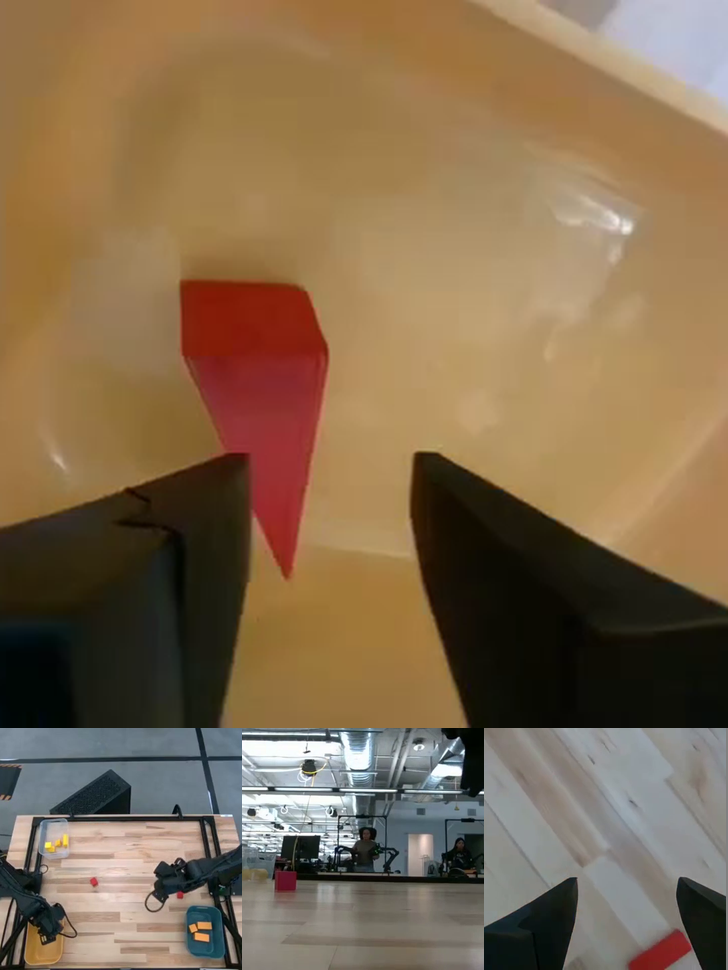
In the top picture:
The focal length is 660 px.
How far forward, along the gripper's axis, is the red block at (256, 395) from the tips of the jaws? 1.3 cm.
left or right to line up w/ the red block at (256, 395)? Left.
